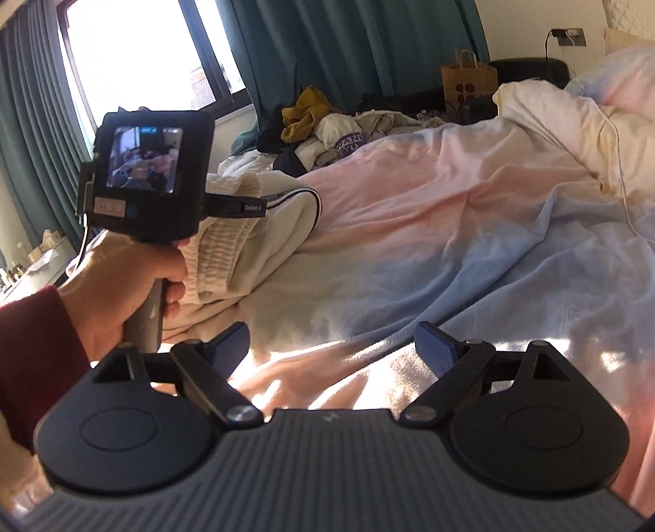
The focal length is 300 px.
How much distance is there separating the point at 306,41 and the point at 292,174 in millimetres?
824

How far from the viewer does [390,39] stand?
1.336 m

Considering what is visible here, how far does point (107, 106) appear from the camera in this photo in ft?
4.375

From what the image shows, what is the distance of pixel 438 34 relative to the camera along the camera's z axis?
1.351m

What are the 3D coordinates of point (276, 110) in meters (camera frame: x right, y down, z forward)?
(-0.273, -0.694, 1.311)

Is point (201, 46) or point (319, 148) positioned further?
point (201, 46)

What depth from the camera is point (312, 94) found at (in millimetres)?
1208

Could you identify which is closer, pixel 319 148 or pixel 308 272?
pixel 308 272

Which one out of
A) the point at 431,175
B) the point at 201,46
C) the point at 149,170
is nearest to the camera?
the point at 149,170

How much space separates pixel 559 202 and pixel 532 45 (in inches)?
62.07

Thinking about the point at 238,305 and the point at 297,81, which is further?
the point at 297,81

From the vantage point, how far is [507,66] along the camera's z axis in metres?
1.162

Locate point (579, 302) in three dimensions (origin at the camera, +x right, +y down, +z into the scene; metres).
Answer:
(0.209, 0.039, 0.196)

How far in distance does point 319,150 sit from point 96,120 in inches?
60.51

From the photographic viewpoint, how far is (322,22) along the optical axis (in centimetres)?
123.2

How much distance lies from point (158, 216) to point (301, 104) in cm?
122.7

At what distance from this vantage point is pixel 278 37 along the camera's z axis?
119.3 centimetres

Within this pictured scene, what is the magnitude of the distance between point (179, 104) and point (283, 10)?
31.92 inches

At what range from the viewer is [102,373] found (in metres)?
0.062

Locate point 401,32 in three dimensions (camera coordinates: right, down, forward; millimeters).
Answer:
(374, -1245, 1325)

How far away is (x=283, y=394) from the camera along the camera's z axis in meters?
0.221

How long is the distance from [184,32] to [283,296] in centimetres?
183.7

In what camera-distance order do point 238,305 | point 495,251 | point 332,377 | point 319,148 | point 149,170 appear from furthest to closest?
1. point 319,148
2. point 238,305
3. point 495,251
4. point 332,377
5. point 149,170
